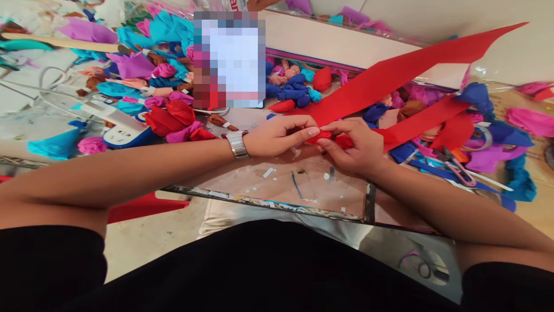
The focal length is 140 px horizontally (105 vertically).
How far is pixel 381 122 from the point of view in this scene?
1.003 ft

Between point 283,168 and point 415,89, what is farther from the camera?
point 415,89

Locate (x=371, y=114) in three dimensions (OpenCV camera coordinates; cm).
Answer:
(19.8, -11.5, 28.7)

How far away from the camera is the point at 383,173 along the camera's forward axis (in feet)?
0.723

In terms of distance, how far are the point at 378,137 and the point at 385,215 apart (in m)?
0.207

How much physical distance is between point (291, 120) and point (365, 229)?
20.75 inches

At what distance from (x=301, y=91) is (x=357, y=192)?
0.287 metres

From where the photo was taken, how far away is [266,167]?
0.275 m

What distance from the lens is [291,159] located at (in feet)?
0.925

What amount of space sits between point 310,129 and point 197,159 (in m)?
0.175

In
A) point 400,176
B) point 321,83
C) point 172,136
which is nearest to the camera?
point 400,176

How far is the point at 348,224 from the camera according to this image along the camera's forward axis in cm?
43.4

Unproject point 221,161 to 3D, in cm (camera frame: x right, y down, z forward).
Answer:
(-8.9, 1.2, 23.5)

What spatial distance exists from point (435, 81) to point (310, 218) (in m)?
0.576

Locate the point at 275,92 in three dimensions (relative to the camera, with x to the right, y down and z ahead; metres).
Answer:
(-0.003, -0.182, 0.307)

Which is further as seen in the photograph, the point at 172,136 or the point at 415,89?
the point at 415,89

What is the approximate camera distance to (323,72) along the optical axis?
0.305 m

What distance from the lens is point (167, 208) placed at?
78.3 cm

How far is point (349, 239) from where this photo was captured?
418mm

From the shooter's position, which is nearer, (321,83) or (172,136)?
(172,136)

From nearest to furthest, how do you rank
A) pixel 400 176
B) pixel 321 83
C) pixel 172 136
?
pixel 400 176 < pixel 172 136 < pixel 321 83

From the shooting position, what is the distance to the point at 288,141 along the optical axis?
210mm

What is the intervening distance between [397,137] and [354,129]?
0.160m
